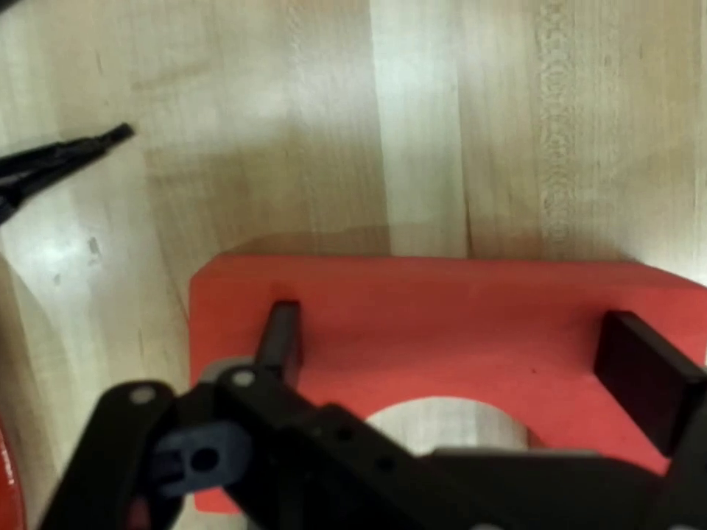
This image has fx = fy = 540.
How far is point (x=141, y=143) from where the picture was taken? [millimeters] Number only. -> 180
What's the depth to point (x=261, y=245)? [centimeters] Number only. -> 18.8
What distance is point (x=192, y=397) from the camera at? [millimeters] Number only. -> 113
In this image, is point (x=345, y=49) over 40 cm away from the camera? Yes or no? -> No.
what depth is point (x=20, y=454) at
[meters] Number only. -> 0.203
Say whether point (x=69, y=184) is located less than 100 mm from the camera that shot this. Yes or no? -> No.
